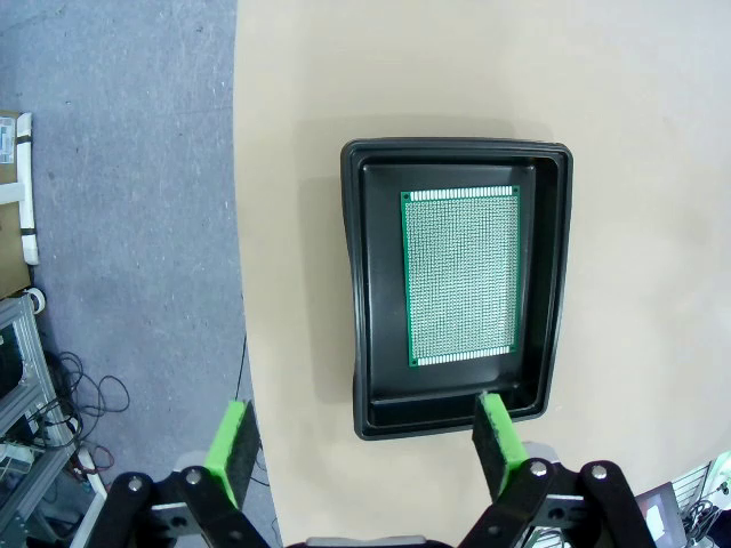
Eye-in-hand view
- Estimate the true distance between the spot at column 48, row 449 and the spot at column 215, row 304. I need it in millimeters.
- Around 843 millimeters, point to point.
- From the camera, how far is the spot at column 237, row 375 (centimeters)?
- Approximately 121.7 centimeters.
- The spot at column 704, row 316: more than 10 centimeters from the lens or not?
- yes
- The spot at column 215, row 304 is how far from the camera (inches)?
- Roughly 45.1 inches from the viewpoint.
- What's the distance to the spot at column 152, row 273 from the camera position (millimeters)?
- About 1098 millimeters.
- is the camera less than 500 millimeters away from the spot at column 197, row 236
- no
